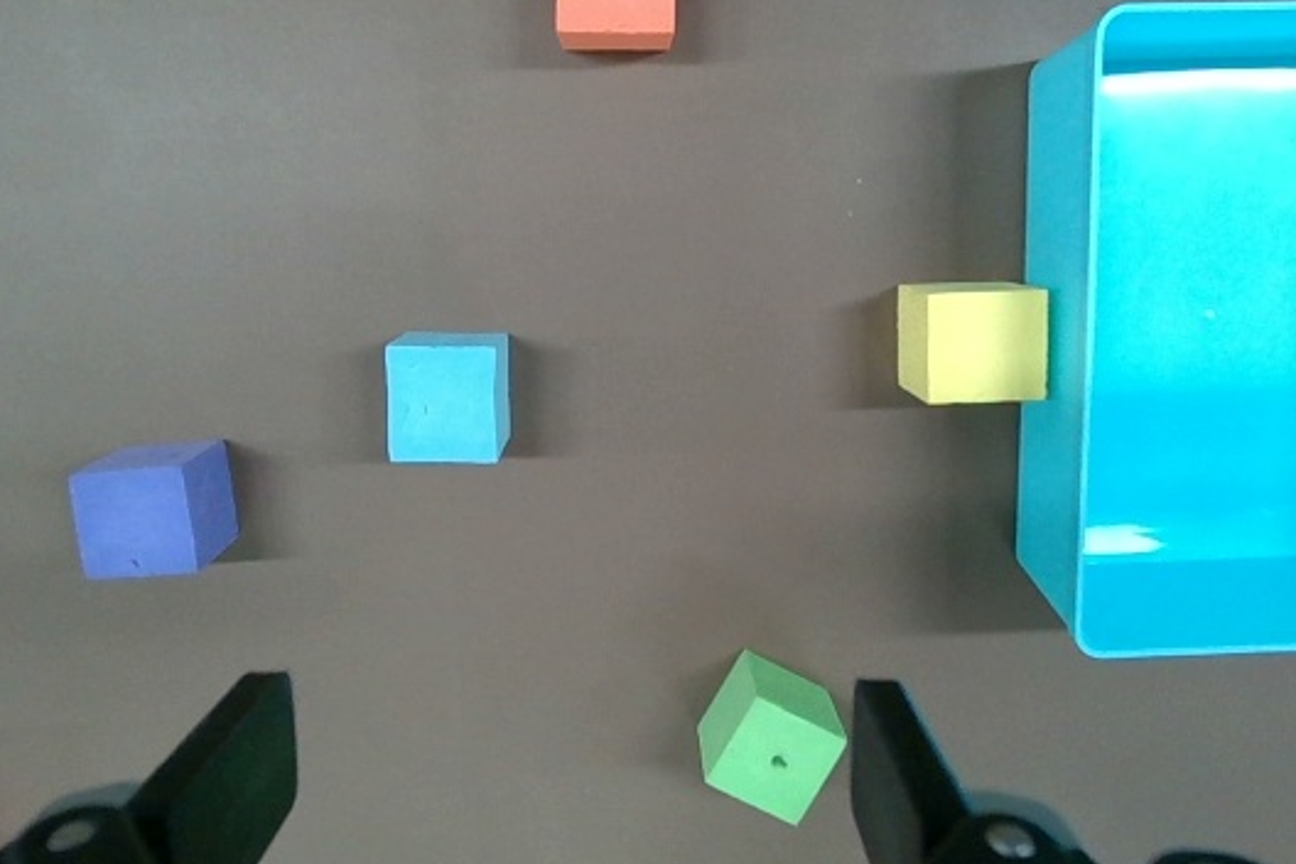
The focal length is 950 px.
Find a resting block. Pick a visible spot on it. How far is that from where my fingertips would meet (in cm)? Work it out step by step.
Where the fingertips would meet: at (581, 700), depth ≈ 16.4 cm
Resting block: at (771, 737), depth ≈ 53.0 cm
Forward = object depth - fingertip depth = 53.0 - 16.4 = 36.6 cm
Right of the fingertips ≈ 8.2 cm
Down from the fingertips ≈ 15.5 cm
Total distance = √(forward² + right² + down²) = √(36.6² + 8.2² + 15.5²) = 40.6 cm
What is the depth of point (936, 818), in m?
0.113
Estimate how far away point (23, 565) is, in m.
0.572
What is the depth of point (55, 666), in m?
0.582
